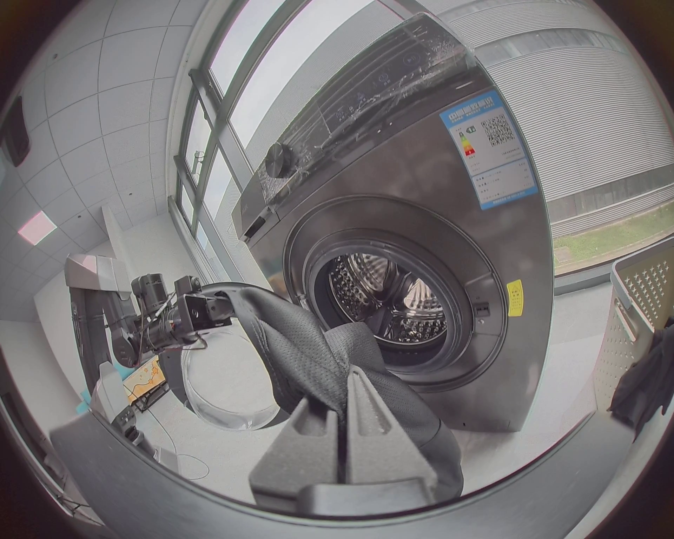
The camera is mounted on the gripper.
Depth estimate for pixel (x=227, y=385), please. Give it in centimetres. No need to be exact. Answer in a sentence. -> In camera coordinates, pixel (x=227, y=385) has a depth of 38 cm.
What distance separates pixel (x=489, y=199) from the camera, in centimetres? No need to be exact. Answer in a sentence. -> Along the camera's viewing axis, pixel (x=489, y=199) is 15 cm out.
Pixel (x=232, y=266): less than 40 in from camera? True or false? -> False.
